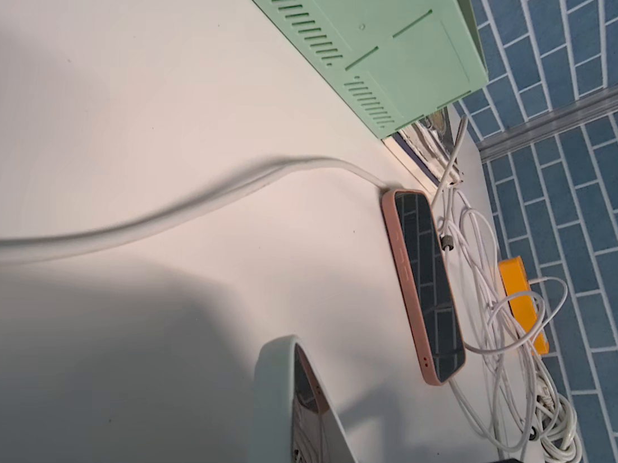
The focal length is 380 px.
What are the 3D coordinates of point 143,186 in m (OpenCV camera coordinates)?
(-0.059, -0.014, 0.130)

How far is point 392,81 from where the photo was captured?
0.286 meters

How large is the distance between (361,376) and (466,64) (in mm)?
208

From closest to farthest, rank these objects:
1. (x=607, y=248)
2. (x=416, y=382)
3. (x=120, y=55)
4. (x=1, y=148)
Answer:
(x=1, y=148)
(x=120, y=55)
(x=416, y=382)
(x=607, y=248)

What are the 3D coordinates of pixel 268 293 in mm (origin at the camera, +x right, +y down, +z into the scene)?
(-19, 27, 168)

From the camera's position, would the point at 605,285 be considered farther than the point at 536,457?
Yes

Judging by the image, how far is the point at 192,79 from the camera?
0.167 m

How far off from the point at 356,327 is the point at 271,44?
16.7cm

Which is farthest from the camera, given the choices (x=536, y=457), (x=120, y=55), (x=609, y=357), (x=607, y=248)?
(x=607, y=248)

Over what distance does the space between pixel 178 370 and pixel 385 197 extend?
22.3 centimetres

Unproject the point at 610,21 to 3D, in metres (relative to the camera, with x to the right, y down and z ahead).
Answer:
(0.419, -0.274, 0.594)

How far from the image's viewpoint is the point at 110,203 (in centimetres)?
11.8

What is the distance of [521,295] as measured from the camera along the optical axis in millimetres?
626

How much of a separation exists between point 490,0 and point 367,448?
0.570 meters

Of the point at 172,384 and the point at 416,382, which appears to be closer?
the point at 172,384

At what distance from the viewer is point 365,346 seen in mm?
227

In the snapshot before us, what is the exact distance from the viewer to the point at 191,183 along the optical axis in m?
0.149

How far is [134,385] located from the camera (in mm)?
107

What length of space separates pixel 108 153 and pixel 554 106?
817 mm

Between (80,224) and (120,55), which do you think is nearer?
(80,224)

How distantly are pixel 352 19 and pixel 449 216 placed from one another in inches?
11.41

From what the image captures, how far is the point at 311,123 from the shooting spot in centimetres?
24.7

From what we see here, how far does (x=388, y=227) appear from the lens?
30.2 centimetres
